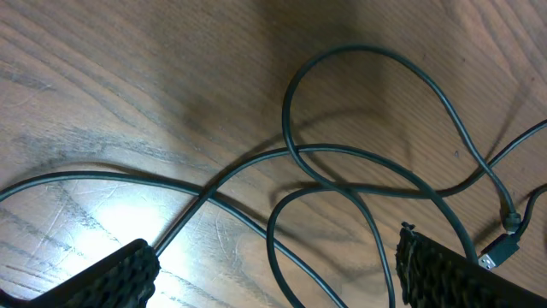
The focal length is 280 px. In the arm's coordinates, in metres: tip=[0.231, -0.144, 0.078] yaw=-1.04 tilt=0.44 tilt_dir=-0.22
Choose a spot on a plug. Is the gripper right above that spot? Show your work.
Plug: pixel (502, 247)
Going straight down, the gripper lands at: (232, 188)
Gap right in the image ≈ 0.237 m
Gap up in the image ≈ -0.068 m
Image right, in the arm's axes = (cos(yaw), sin(yaw)) = (cos(-1.04), sin(-1.04)) = (0.506, -0.862)
Image up, in the arm's axes = (-sin(yaw), cos(yaw)) = (0.862, 0.506)
Move = gap right × image right + gap up × image up = 0.237 × (0.506, -0.862) + (-0.068) × (0.862, 0.506) = (0.061, -0.239) m
Goal = tip + move = (0.231, -0.144) + (0.061, -0.239) = (0.292, -0.383) m
Length of the move = √(0.061² + (-0.239)²) = 0.247 m
Lined up (within 0.02 m)? 0.247 ≥ 0.02, so no
